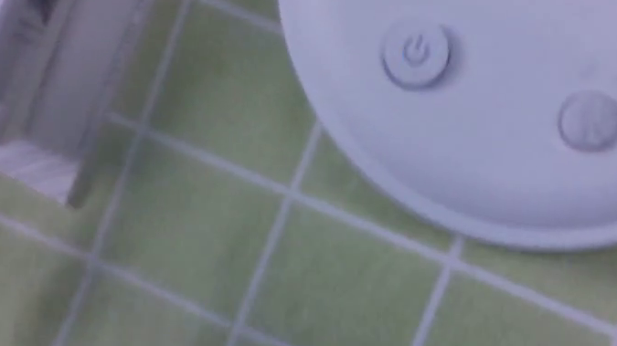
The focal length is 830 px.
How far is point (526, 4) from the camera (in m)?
0.188
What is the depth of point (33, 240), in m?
0.239
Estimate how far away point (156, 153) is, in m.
0.232
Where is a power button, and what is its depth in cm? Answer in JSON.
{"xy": [418, 50], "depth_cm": 18.9}
